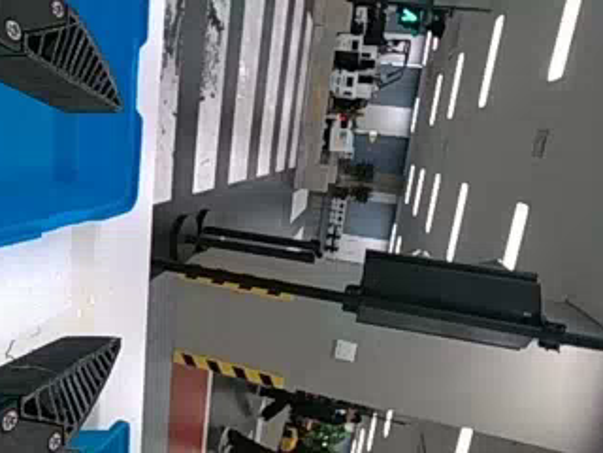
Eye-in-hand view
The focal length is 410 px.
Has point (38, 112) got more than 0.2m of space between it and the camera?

Yes

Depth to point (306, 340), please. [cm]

About 259.6cm

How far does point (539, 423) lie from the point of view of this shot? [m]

About 2.448m

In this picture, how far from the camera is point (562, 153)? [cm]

About 361.1cm

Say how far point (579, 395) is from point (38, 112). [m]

About 2.900m

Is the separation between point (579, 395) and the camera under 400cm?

Yes

